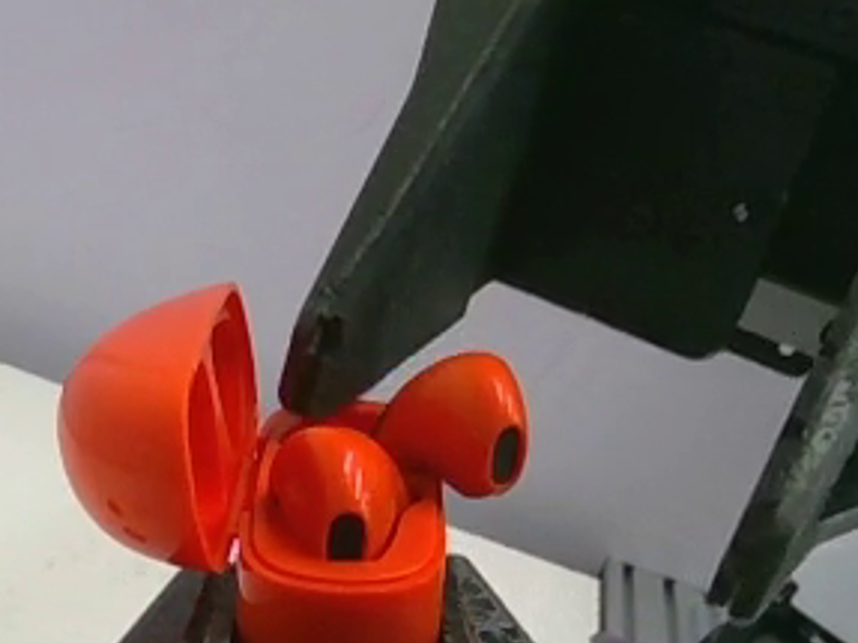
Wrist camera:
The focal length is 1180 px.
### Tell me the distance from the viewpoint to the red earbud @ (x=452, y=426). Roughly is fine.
5 in from the camera.

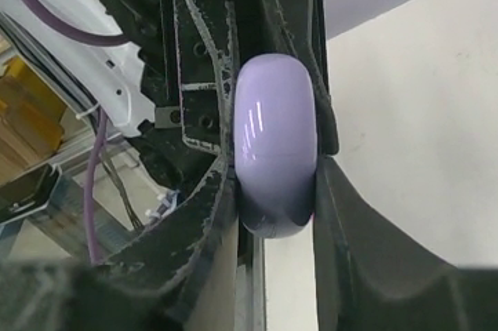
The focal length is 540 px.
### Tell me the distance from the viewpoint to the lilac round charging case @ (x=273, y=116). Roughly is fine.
5 in from the camera.

